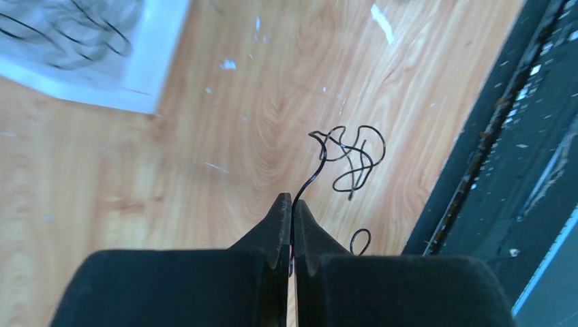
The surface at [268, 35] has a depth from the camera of 25 centimetres.
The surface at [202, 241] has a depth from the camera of 30 centimetres.
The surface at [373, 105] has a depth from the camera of 27 centimetres.
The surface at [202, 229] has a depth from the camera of 30 centimetres.
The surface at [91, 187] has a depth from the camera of 28 centimetres.
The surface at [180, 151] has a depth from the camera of 27 centimetres.
